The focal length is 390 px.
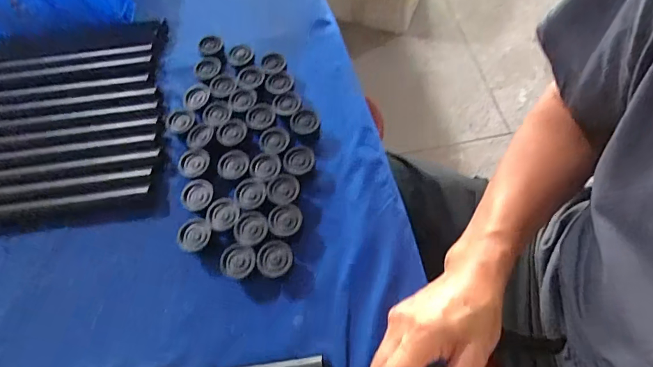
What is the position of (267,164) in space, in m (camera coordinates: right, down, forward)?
(-0.066, -0.021, 0.442)

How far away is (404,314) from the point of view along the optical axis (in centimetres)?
31.2

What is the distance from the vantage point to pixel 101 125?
49.8 cm

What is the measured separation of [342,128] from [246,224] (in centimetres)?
16.2

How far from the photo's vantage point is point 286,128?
1.522 feet

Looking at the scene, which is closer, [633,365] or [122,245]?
[633,365]

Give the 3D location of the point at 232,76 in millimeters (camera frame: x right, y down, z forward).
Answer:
(-120, -137, 503)

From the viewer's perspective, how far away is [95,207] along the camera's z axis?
44.9cm

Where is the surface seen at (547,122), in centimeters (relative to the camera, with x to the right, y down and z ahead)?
(21.8, -6.0, 38.9)

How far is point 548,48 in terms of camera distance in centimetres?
36.8

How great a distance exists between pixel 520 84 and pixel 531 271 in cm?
107.0

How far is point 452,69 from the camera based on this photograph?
1.419 meters

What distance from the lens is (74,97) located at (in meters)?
0.521

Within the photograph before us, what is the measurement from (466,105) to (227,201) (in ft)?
3.654

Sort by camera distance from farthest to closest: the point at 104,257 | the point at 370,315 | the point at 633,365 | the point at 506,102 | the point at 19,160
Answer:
the point at 506,102
the point at 19,160
the point at 104,257
the point at 370,315
the point at 633,365

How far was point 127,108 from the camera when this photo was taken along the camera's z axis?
506 millimetres

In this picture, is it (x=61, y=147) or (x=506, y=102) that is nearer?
(x=61, y=147)

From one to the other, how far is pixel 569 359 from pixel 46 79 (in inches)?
27.47

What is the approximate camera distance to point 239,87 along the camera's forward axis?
0.492 meters

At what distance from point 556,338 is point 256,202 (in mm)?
321

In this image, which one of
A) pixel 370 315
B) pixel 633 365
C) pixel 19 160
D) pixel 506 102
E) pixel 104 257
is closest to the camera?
pixel 633 365

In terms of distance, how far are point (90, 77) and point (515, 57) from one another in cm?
137.1

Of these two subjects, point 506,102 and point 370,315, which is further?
point 506,102
